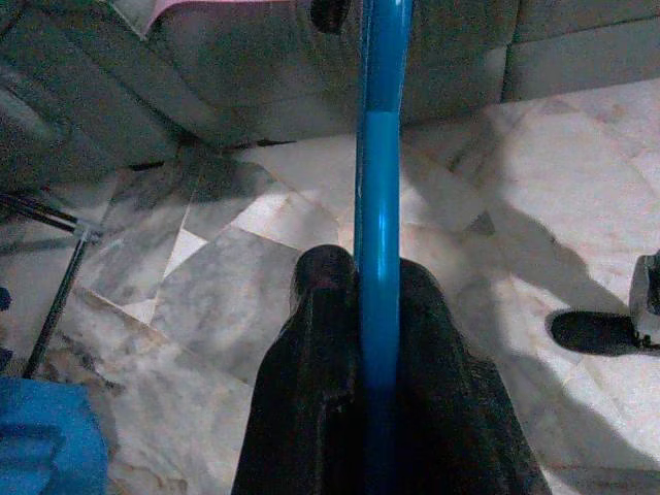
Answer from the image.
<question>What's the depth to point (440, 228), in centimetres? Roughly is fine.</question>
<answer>It's roughly 83 centimetres from the lens.</answer>
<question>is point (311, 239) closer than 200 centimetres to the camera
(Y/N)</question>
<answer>Y</answer>
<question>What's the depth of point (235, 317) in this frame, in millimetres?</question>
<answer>Looks like 898 millimetres.</answer>
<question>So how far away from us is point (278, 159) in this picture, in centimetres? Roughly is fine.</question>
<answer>The camera is 102 centimetres from point (278, 159).</answer>
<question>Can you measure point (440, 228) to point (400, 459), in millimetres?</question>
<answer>roughly 801 millimetres</answer>
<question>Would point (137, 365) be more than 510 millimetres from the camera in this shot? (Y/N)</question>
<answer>Y</answer>
